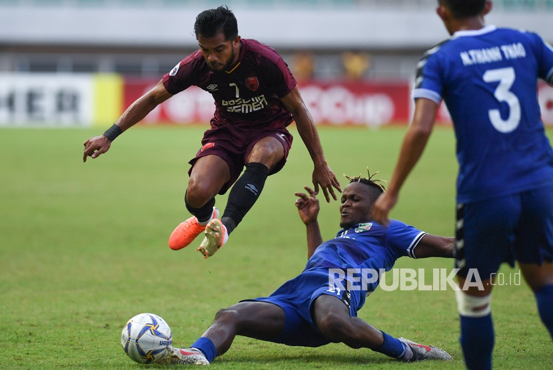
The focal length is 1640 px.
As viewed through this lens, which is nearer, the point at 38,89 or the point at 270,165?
the point at 270,165

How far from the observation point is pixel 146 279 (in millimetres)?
18500

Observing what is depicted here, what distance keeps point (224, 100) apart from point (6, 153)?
1305 inches

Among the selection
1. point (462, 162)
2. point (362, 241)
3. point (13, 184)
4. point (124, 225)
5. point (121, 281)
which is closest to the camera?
point (462, 162)

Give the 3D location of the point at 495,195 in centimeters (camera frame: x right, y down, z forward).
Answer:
(115, 6, 859)

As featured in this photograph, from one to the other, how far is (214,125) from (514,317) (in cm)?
323

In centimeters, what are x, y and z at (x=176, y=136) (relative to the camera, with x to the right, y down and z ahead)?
(-347, -170, 5700)

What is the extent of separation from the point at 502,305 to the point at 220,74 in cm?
432

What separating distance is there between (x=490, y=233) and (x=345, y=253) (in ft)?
12.3

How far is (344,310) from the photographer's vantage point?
1131cm

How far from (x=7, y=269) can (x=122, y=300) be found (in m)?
3.57

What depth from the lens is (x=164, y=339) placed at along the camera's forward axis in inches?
432

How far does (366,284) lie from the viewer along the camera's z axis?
1216cm

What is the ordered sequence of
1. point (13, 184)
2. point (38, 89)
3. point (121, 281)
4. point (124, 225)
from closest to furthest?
point (121, 281)
point (124, 225)
point (13, 184)
point (38, 89)

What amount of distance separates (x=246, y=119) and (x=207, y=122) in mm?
50197

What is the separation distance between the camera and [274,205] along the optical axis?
105 feet

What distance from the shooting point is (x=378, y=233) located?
41.2 feet

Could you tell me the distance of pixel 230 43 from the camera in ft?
42.2

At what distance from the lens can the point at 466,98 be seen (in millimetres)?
8711

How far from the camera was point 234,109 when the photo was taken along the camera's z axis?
14.1 meters

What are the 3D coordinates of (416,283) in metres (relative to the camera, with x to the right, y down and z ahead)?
(1.57, 1.11, 18.42)

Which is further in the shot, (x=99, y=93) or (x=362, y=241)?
(x=99, y=93)
